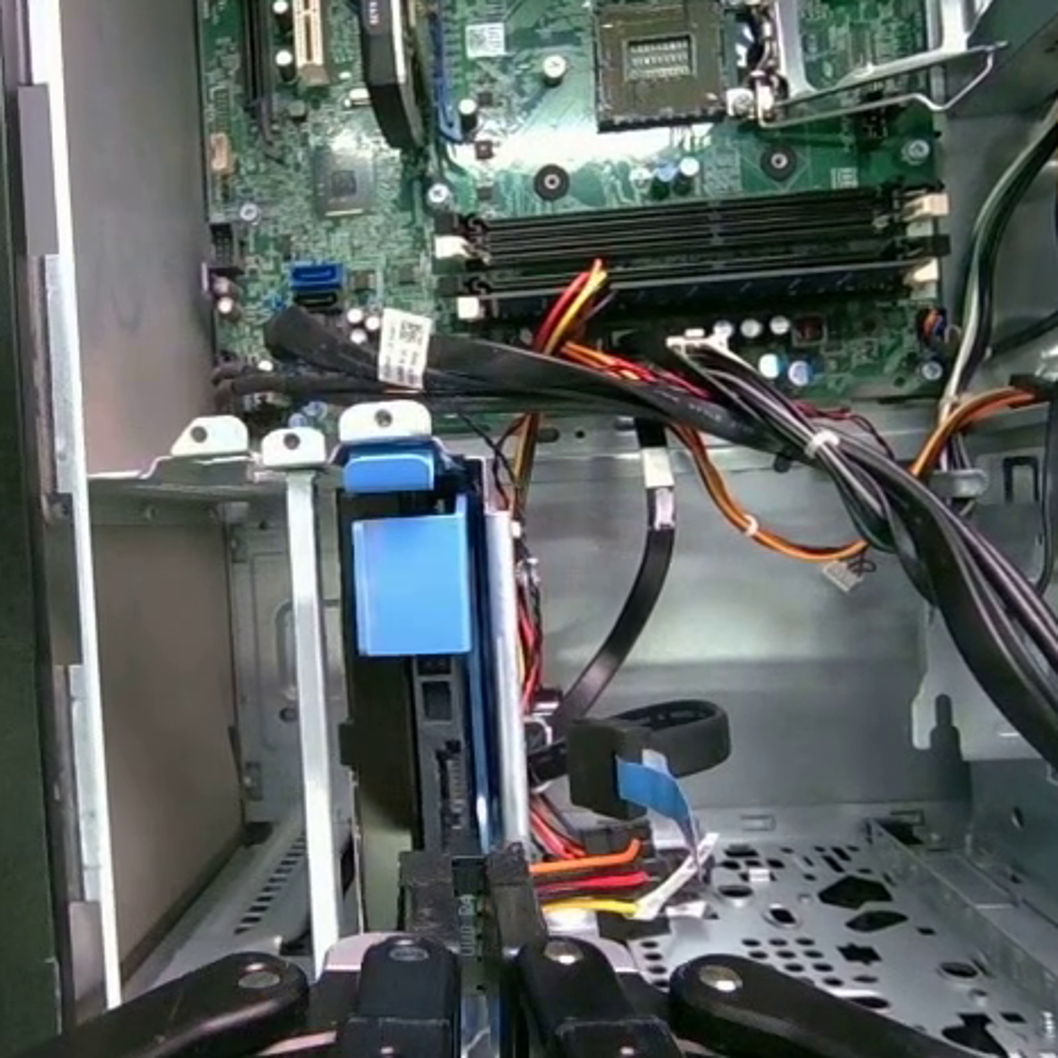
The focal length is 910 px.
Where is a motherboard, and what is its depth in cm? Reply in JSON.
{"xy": [432, 150], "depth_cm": 30.7}
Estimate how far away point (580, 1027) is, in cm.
9.3
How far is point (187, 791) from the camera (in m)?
0.266
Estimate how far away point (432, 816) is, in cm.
17.5
